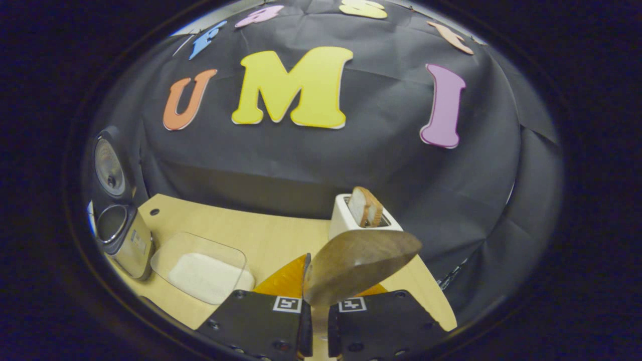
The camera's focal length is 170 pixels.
Less than 66 centimeters from the camera: is that where the white toaster @ 351,220 is? Return a boolean.
Answer: True
Check: the point at 302,307 nearer than 15 centimeters to camera? Return a boolean.
Answer: True
Depth of the point at 343,298 from the viewer? (in cm) Digits only.
Answer: 6.1
